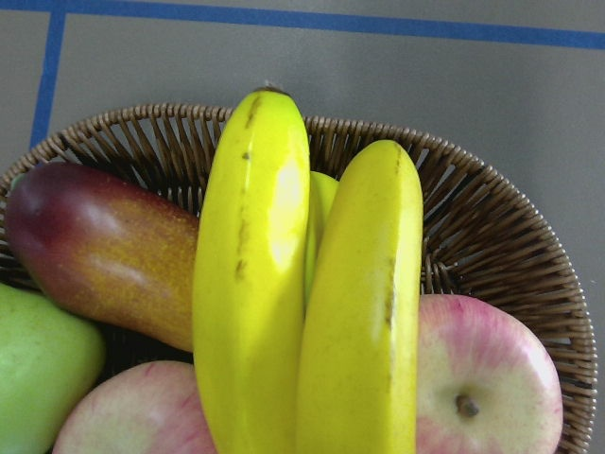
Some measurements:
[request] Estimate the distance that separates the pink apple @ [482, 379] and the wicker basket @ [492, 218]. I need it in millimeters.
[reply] 86mm
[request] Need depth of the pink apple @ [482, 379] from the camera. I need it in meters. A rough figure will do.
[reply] It's 0.16m away.
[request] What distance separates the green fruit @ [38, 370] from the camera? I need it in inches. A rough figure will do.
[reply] It's about 7in away.
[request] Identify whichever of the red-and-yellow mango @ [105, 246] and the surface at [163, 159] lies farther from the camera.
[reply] The surface at [163, 159], by depth.
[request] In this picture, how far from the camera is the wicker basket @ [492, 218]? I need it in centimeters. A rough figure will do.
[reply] About 21cm from the camera.
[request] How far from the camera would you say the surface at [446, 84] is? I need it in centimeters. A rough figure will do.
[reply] Roughly 25cm from the viewpoint.
